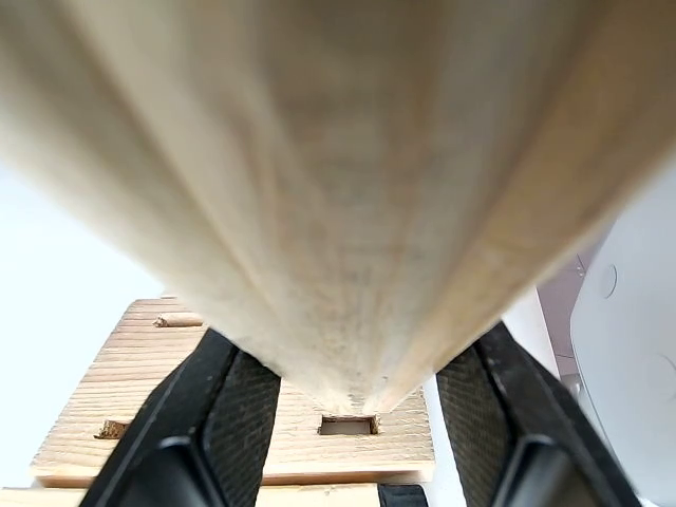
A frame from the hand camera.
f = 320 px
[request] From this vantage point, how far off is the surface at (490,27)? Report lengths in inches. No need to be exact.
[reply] 1 inch.
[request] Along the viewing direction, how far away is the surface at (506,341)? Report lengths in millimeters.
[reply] 66 millimeters.
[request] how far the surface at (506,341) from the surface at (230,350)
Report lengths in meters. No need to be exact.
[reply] 0.06 meters.
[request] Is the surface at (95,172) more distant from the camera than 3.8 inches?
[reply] No.
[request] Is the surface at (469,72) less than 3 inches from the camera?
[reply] Yes.
